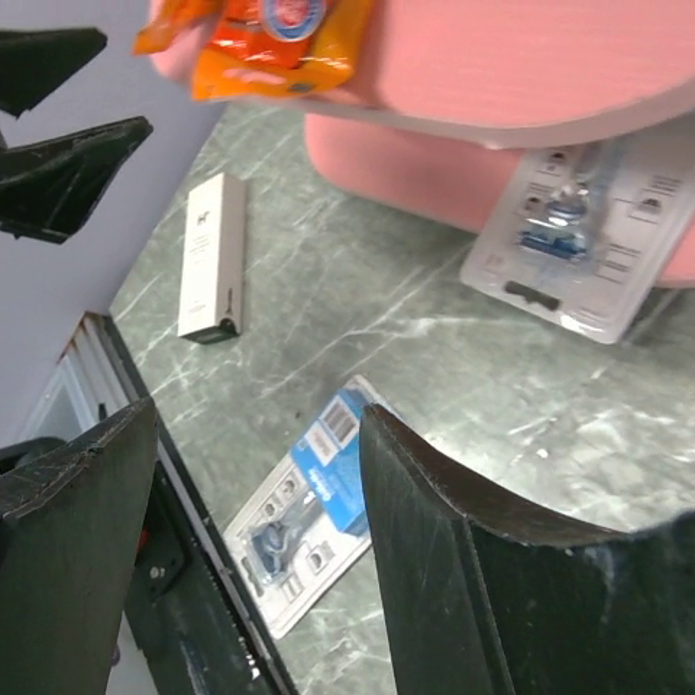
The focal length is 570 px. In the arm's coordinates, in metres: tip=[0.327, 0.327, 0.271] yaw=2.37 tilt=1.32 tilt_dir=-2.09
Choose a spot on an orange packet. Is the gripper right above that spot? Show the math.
Orange packet: pixel (274, 49)
Going straight down, the gripper lands at: (578, 488)
Offset right in the picture ~ -0.021 m
Offset up in the picture ~ 0.164 m
Picture right, in the arm's axes = (cos(yaw), sin(yaw)) = (cos(2.37), sin(2.37)) = (-0.717, 0.697)
Picture up, in the arm's axes = (-sin(yaw), cos(yaw)) = (-0.697, -0.717)
Move = offset right * picture right + offset up * picture up = -0.021 * (-0.717, 0.697) + 0.164 * (-0.697, -0.717) = (-0.099, -0.132) m
Target = tip + move = (0.327, 0.327) + (-0.099, -0.132) = (0.228, 0.195) m
Length of the move = sqrt((-0.099)**2 + (-0.132)**2) = 0.165 m
Lined up (within 0.02 m)? 0.165 >= 0.02, so no
